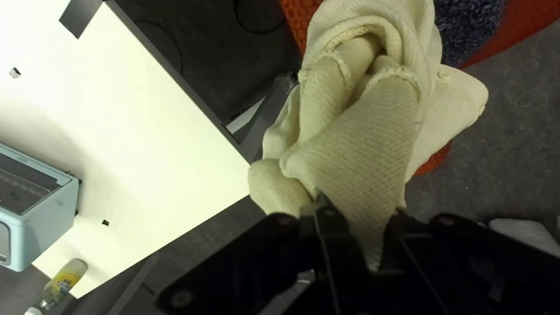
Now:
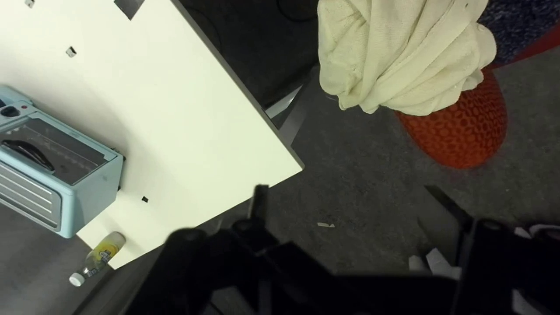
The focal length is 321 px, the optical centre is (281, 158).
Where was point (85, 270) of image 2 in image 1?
[43, 303]
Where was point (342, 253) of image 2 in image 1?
hidden
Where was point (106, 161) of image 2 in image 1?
[59, 185]
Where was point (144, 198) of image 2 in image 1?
[105, 222]
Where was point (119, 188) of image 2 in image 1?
[76, 213]
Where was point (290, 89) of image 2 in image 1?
[254, 100]
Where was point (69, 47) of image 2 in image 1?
[12, 68]
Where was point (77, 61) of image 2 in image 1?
[22, 82]
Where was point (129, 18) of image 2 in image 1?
[76, 37]
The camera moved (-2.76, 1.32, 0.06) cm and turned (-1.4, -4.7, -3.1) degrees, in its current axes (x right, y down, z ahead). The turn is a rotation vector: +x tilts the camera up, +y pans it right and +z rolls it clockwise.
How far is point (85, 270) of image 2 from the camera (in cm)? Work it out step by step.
Same point in image 1: (43, 303)
Lens distortion: small
Without the rotation = (43, 303) rotated by (1.4, 4.7, 3.1) degrees = (77, 275)
Parallax in x = 77 - 85 = -8 px, too small to triangulate
Depth by eye: about 100.9 cm
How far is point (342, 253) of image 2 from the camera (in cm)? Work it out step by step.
Same point in image 1: hidden, so can't triangulate
Depth by eye: about 194.8 cm
